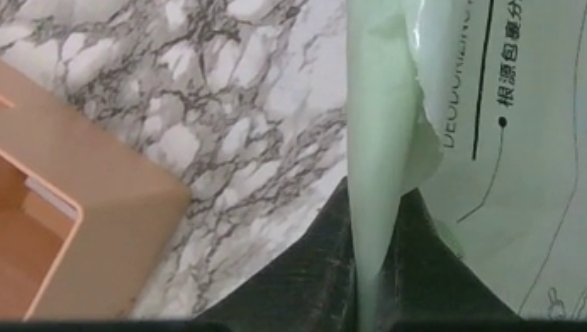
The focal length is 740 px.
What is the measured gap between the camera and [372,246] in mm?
103

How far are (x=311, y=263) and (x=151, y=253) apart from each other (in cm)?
29.5

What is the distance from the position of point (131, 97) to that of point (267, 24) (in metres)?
0.083

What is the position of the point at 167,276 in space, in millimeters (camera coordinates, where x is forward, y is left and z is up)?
(395, 62, -55)

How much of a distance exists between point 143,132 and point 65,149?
0.054m

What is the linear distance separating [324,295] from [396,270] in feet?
0.038

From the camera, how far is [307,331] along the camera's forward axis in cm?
7.6

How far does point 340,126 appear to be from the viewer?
14.08 inches

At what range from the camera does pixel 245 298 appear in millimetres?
90

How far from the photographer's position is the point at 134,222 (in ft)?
1.146

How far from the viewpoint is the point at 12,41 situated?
420mm

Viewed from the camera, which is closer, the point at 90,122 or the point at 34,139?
the point at 34,139

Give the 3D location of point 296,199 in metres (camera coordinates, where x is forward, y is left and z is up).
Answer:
(0.368, -0.003, -0.016)

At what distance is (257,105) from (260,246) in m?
0.070

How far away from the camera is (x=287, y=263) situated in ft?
0.331

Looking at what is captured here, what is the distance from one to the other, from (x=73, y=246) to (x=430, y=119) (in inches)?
9.36

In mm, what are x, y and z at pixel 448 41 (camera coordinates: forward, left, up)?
(99, -21, 17)

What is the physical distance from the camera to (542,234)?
17.8cm

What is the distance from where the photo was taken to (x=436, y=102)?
0.100m
